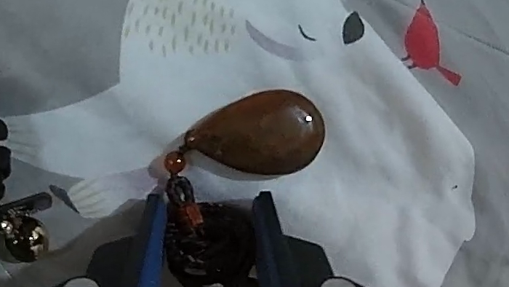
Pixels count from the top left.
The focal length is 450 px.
Prompt: If a scanner read the photo column by column starting from the right, which would it reach first: the brown polished teardrop stone pendant or the gold bell? Return JSON.
Response: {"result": "the brown polished teardrop stone pendant"}

Prompt: In the camera image, the brown polished teardrop stone pendant is absent from which side of the gold bell: left or right? Return JSON.
Response: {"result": "left"}

